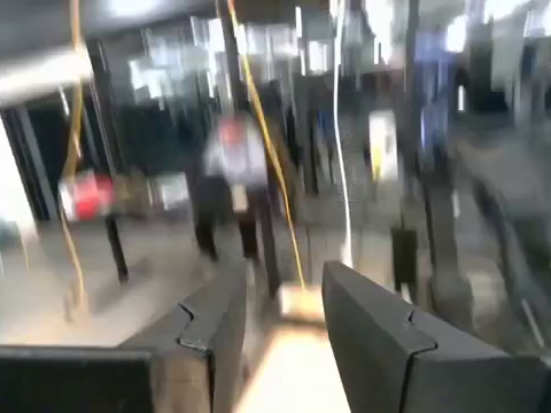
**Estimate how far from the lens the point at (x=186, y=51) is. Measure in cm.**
About 348.3 centimetres from the camera.

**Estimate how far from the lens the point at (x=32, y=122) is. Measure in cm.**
About 378.8 centimetres from the camera.

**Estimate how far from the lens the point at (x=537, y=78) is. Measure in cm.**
About 301.8 centimetres from the camera.

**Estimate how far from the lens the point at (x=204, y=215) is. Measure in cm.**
About 226.9 centimetres from the camera.

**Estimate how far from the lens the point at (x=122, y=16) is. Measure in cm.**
About 341.6 centimetres from the camera.

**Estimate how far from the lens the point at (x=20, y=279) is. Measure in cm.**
About 338.8 centimetres from the camera.

